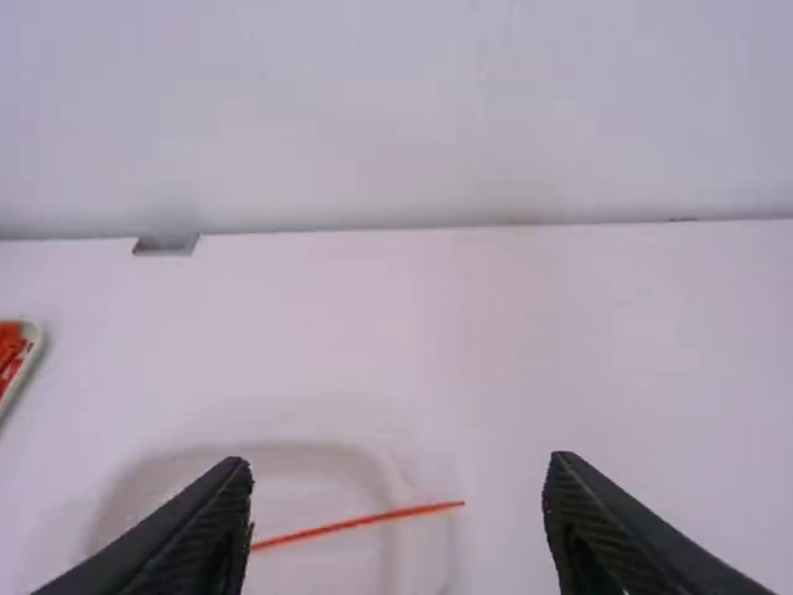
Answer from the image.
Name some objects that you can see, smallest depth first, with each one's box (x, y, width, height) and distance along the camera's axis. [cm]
1. red object: [250, 501, 215, 51]; 28.7 cm
2. white plastic tray: [88, 415, 373, 180]; 33.3 cm
3. white plastic tray: [0, 319, 43, 102]; 42.9 cm

